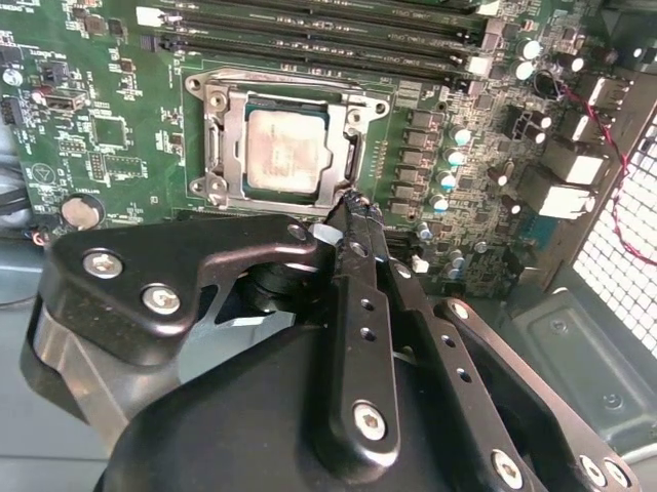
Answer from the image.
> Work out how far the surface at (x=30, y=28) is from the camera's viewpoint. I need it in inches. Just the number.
7.3
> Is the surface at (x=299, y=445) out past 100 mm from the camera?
No
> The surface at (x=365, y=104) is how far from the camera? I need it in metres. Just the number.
0.207
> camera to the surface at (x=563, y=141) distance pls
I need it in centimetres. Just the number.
21.2
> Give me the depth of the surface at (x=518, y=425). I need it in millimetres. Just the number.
92
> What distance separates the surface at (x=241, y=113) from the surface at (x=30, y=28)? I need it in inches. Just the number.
4.0
